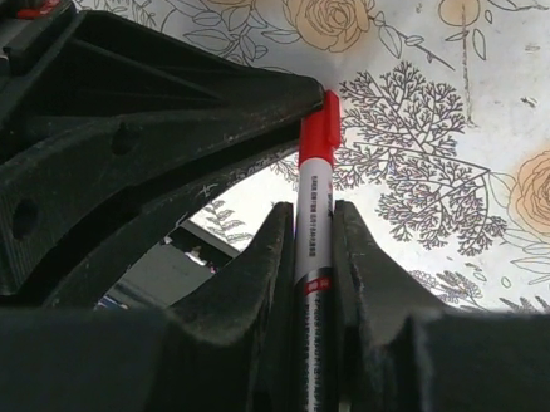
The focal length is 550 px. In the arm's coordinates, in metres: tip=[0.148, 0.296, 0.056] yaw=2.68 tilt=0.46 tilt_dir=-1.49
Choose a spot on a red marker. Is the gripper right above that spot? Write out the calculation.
Red marker: pixel (320, 128)
Where the gripper would land: (354, 124)
Gap right in the picture ≈ -0.007 m
Gap up in the picture ≈ 0.009 m
Picture right, in the arm's axes = (cos(yaw), sin(yaw)) = (cos(2.68), sin(2.68)) = (-0.895, 0.445)
Picture up, in the arm's axes = (-sin(yaw), cos(yaw)) = (-0.445, -0.895)
Move = gap right · picture right + gap up · picture up = -0.007 · (-0.895, 0.445) + 0.009 · (-0.445, -0.895) = (0.002, -0.011) m
New position = tip + move = (0.148, 0.296) + (0.002, -0.011) = (0.150, 0.285) m
Distance to move = √(0.002² + (-0.011)²) = 0.011 m
Lined up (within 0.02 m)? 0.011 < 0.02, so yes
